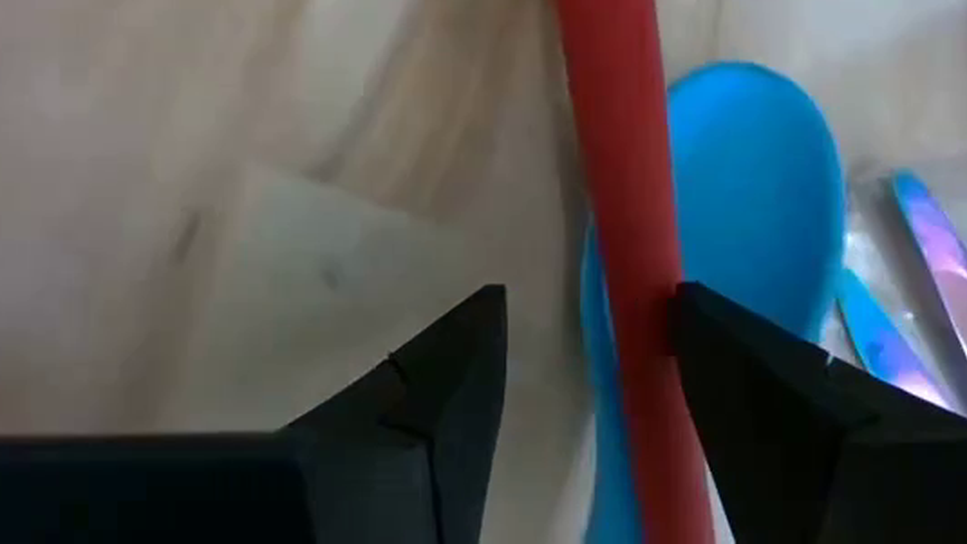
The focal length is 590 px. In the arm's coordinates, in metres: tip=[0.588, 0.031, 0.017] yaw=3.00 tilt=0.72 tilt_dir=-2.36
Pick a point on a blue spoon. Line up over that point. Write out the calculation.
Blue spoon: at (751, 203)
Where the gripper would land: (559, 320)
Gap right in the picture ~ 0.043 m
Gap up in the picture ~ 0.027 m
Picture right, in the arm's axes = (cos(yaw), sin(yaw)) = (cos(3.00), sin(3.00)) = (-0.990, 0.141)
Picture up, in the arm's axes = (-sin(yaw), cos(yaw)) = (-0.141, -0.990)
Move = gap right * picture right + gap up * picture up = 0.043 * (-0.990, 0.141) + 0.027 * (-0.141, -0.990) = (-0.046, -0.021) m
Goal = tip + move = (0.588, 0.031) + (-0.046, -0.021) = (0.542, 0.010) m
Length of the move = sqrt((-0.046)**2 + (-0.021)**2) = 0.051 m
Lined up to begin with (within 0.02 m)? 0.051 >= 0.02, so no
